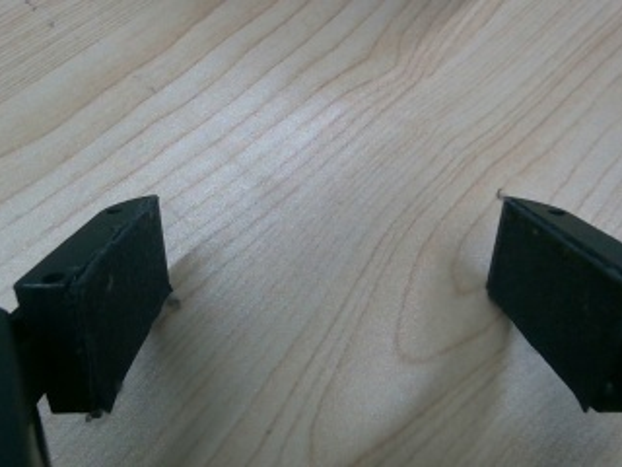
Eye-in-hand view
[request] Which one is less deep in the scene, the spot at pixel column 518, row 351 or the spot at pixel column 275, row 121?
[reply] spot at pixel column 518, row 351
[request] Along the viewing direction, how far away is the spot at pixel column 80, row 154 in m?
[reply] 0.116
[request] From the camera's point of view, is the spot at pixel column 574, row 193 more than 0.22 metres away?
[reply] no
